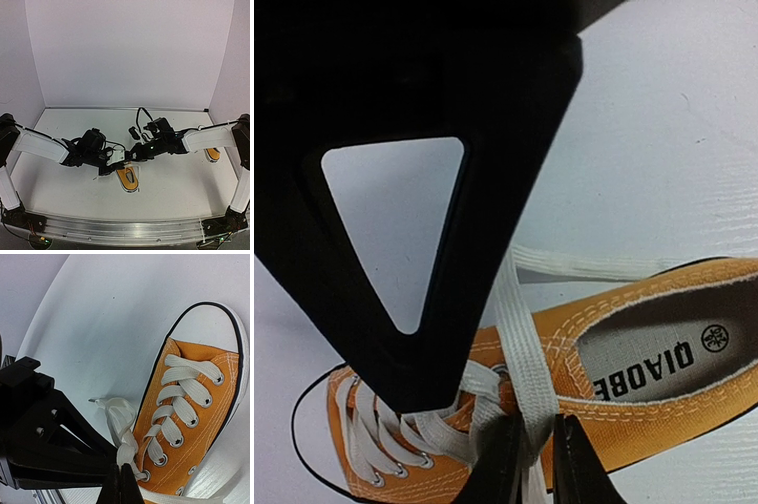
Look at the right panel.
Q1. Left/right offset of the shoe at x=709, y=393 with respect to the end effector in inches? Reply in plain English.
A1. Compared with the fingertips, the shoe at x=709, y=393 sits off to the side by 1.9 in to the right.

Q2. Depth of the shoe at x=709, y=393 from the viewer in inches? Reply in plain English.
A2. The shoe at x=709, y=393 is at a depth of 3.5 in.

